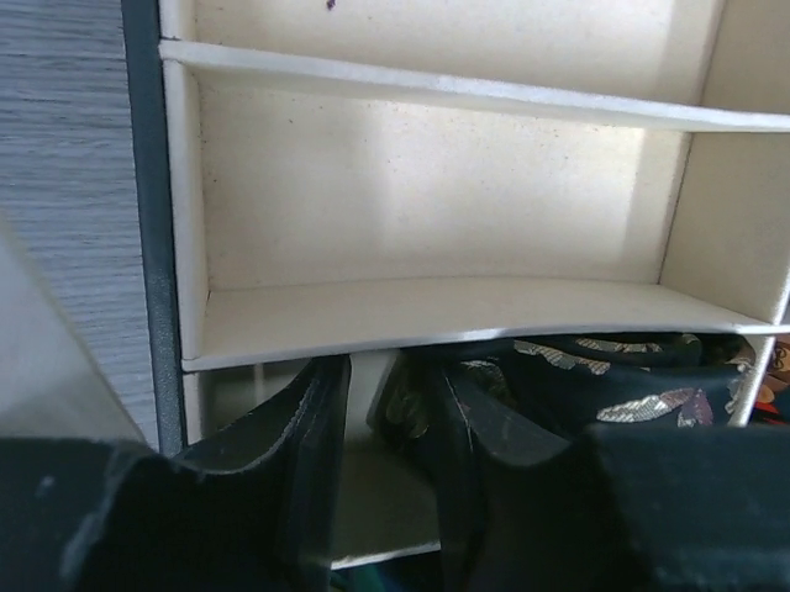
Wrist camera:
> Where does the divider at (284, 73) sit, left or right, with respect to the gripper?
left
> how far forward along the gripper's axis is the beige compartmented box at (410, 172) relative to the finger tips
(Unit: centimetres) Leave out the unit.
4
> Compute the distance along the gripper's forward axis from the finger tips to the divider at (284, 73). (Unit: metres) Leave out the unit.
0.01
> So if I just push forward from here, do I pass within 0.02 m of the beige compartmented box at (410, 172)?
No
